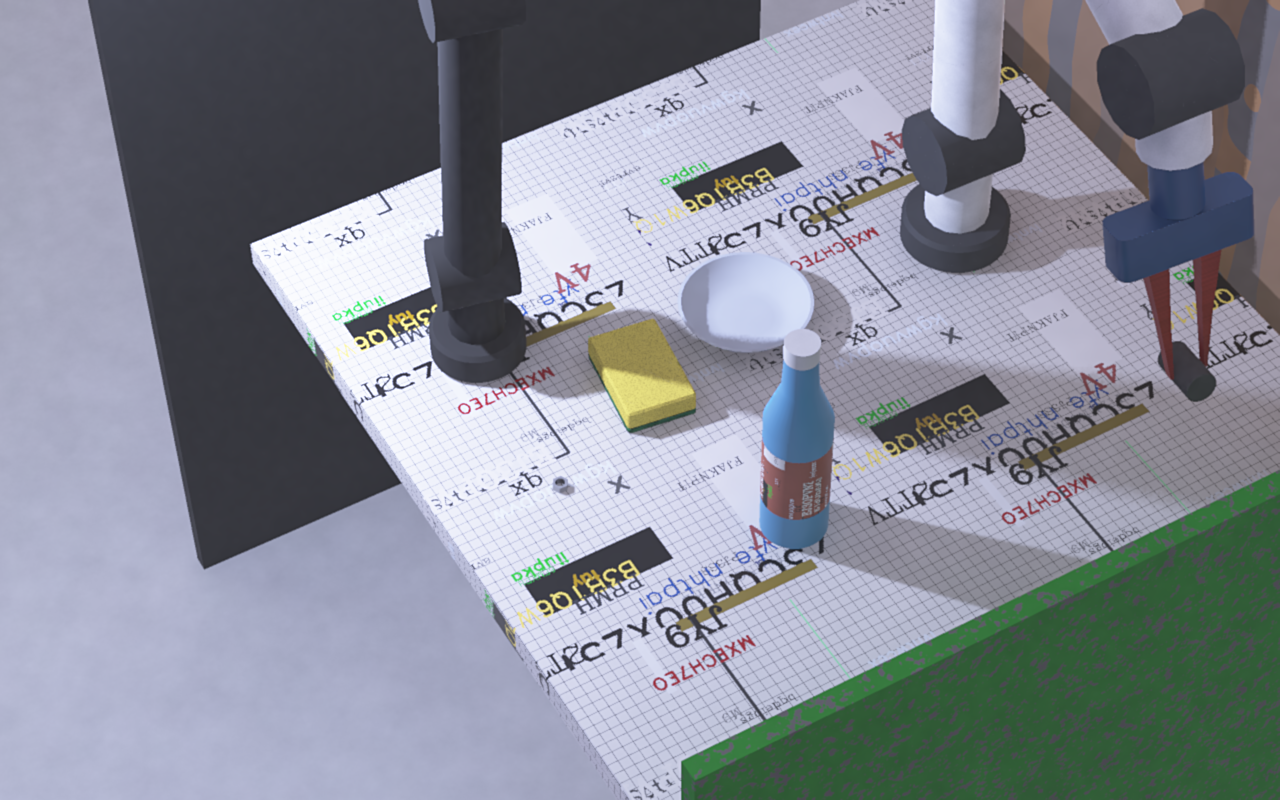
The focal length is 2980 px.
- camera depth of the cylinder near (1190, 373): 2.46 metres
- range to the sponge near (641, 375): 2.65 metres
- depth to the bowl near (745, 301): 2.74 metres
- nearer of the spot at pixel (436, 735) and the bottle near (797, 449): the bottle near (797, 449)
- the spot at pixel (1156, 294) distance from viewpoint: 2.41 metres
- extra camera distance the spot at pixel (519, 757) compared to the spot at pixel (490, 380): 0.78 metres
